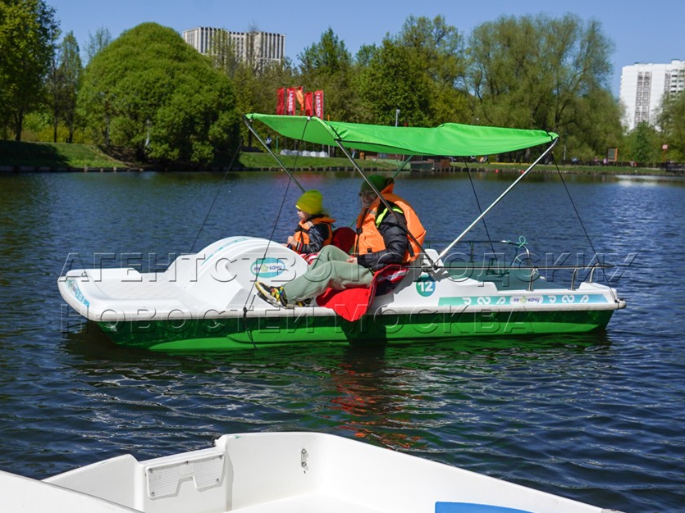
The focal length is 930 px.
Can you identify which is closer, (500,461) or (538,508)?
(538,508)

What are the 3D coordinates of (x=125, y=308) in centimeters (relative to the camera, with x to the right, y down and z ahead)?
(-292, 70, 1230)

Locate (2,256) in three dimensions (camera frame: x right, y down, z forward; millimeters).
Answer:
(-7803, -18, 20732)

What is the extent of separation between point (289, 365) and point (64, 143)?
59.3 m

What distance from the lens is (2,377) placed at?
36.9 ft

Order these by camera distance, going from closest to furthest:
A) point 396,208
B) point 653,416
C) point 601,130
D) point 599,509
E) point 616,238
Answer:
point 599,509 → point 653,416 → point 396,208 → point 616,238 → point 601,130

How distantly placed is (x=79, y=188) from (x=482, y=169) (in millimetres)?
44137

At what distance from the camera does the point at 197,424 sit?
10.1 metres

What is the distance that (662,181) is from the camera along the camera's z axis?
75.8 meters

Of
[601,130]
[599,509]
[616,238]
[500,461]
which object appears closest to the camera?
[599,509]

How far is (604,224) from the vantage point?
1480 inches

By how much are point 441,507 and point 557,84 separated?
75109mm

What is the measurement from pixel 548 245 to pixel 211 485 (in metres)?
24.1

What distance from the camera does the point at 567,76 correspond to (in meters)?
77.1

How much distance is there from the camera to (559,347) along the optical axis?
14.6 meters

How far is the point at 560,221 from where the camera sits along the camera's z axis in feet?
123

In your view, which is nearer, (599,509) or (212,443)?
(599,509)

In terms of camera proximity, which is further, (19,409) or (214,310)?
(214,310)

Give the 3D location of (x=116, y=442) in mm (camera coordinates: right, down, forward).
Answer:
(-2320, 1914, 9367)

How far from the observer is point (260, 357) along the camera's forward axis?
13.0m

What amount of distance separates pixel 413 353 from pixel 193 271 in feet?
11.3

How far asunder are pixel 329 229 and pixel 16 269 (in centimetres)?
856

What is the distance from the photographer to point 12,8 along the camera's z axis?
5341 cm
